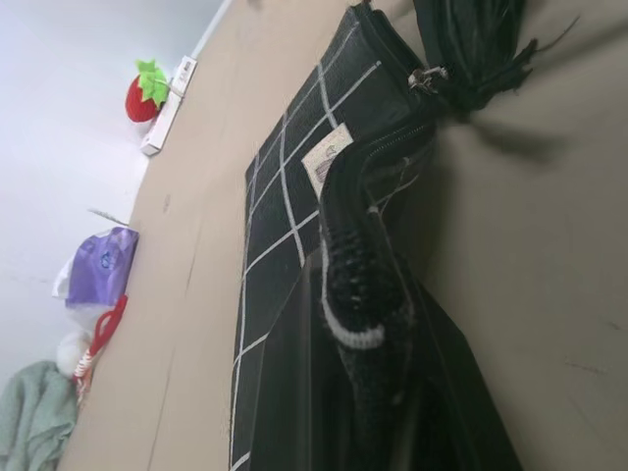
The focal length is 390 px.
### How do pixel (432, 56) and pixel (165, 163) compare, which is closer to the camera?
pixel (432, 56)

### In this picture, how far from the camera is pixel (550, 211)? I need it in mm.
about 98 millimeters

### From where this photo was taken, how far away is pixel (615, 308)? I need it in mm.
about 81 millimeters

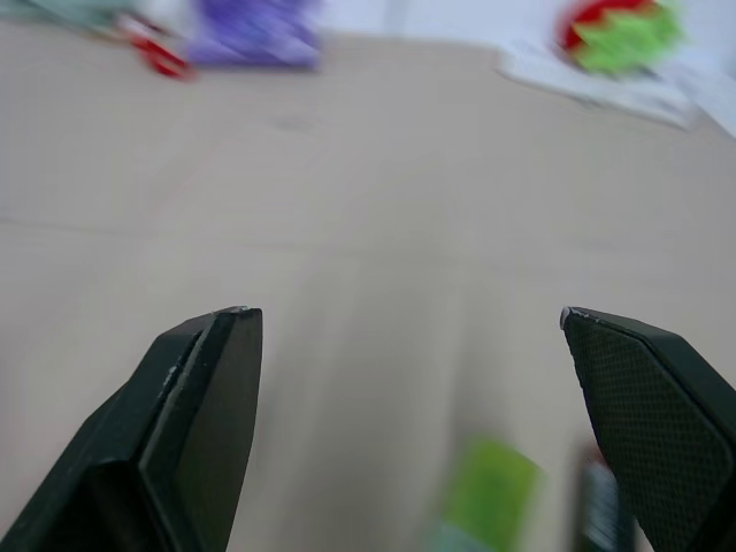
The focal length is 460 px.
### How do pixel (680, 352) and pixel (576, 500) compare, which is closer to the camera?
pixel (680, 352)

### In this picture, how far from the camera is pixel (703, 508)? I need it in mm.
about 60 millimeters

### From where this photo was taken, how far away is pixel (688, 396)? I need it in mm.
about 64 millimeters

